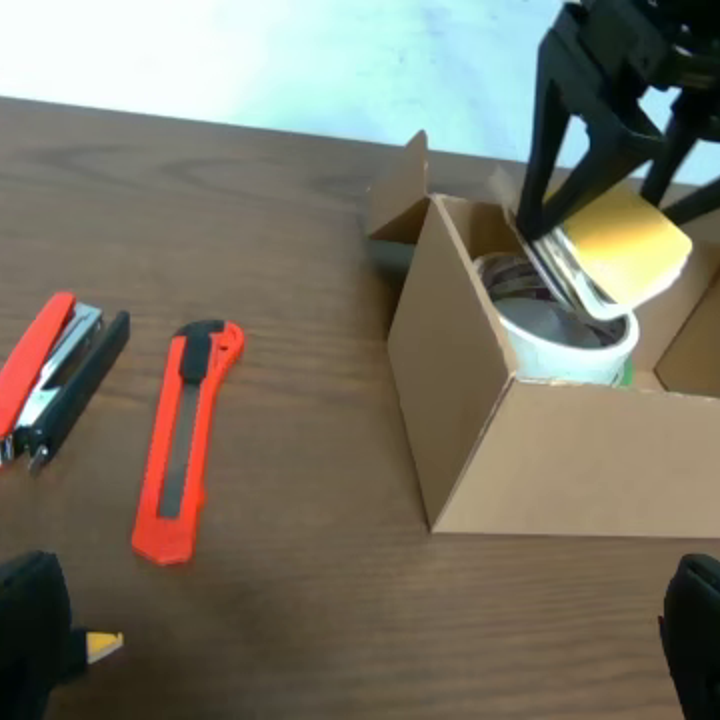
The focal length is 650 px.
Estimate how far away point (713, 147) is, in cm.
70.3
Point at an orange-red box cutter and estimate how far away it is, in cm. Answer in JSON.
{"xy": [207, 347], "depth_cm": 33.8}
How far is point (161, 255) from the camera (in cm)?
40.6
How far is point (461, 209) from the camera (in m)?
0.335
